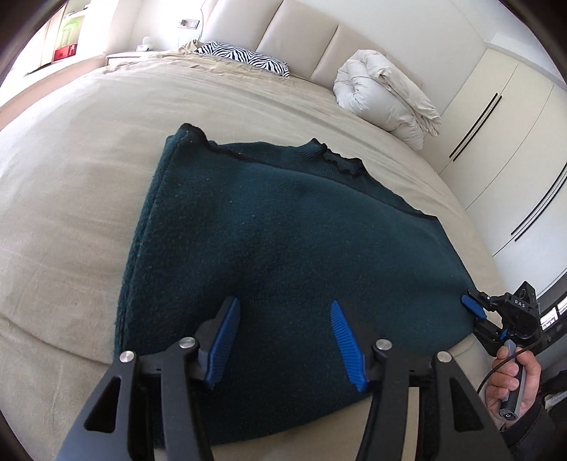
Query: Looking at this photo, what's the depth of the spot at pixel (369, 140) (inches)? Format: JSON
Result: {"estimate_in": 24.9}
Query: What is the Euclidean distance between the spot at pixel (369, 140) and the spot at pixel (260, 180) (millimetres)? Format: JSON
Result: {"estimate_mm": 610}
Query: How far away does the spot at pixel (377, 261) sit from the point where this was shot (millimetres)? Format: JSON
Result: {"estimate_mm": 199}
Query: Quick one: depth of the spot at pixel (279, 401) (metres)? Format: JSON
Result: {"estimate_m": 0.097}
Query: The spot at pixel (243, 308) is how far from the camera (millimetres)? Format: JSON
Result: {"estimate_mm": 123}
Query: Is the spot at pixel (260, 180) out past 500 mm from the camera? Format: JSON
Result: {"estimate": false}
